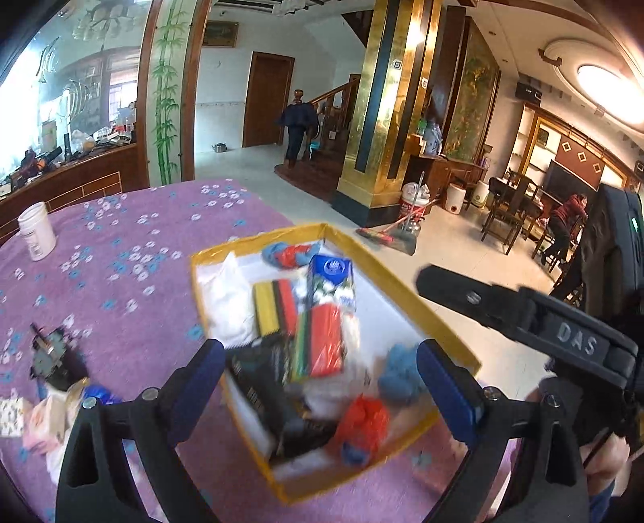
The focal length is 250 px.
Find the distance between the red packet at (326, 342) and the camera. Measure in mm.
220 mm

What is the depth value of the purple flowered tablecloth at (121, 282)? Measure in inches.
11.5 in

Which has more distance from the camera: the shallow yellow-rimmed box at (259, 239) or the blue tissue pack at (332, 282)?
the shallow yellow-rimmed box

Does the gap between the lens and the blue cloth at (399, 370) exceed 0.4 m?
nope

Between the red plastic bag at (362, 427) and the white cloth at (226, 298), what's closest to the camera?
the red plastic bag

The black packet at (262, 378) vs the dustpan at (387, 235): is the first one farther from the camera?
nope

